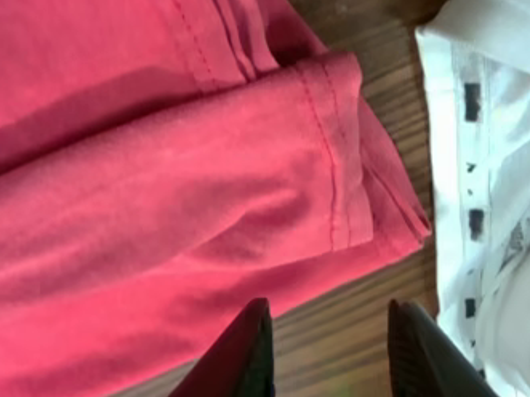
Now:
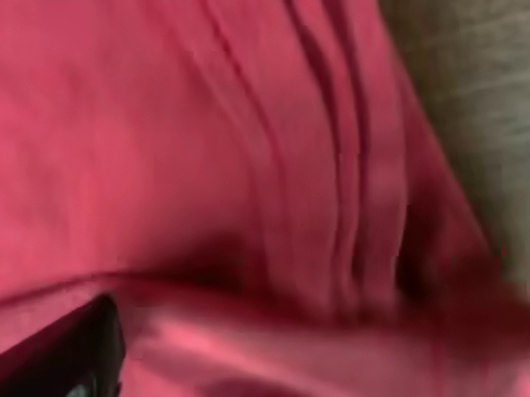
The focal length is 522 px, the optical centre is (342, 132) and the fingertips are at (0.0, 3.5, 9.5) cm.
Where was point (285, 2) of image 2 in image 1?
out of view
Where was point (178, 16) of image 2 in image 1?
out of view
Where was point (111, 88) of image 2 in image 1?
out of view
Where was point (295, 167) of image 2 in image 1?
[187, 4]
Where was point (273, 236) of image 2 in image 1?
[190, 55]
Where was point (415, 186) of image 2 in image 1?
[269, 14]
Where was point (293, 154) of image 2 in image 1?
out of view
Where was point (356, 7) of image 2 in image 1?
out of view
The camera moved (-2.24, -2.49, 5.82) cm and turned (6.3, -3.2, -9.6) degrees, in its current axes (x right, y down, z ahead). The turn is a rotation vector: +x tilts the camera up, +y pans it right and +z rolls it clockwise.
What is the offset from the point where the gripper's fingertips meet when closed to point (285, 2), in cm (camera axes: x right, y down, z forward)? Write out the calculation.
In image 1: out of view, so can't triangulate
Depth by eye ≈ 7.6 cm
Right of the camera = (x - centre x) · depth / focal length = (285 - 342) · 7.6 / 522 = -0.8 cm
Down from the camera = (y - centre y) · depth / focal length = (2 - 132) · 7.6 / 522 = -1.9 cm
From the fingertips = (right, down, depth) - fingertips = (-0.8, -1.9, 7.6) - (0.0, 3.5, 9.5) = (-0.8, -5.4, -1.9) cm
Would the fingertips close on that exact spot? no
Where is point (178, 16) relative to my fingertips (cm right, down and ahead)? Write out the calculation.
In image 1: out of view, so can't triangulate
Depth by eye ≈ 7.6 cm
Right of the camera = (x - centre x) · depth / focal length = (178 - 342) · 7.6 / 522 = -2.4 cm
Down from the camera = (y - centre y) · depth / focal length = (16 - 132) · 7.6 / 522 = -1.7 cm
From the fingertips = (right, down, depth) - fingertips = (-2.4, -1.7, 7.6) - (0.0, 3.5, 9.5) = (-2.4, -5.2, -1.9) cm
Would the fingertips close on that exact spot? no
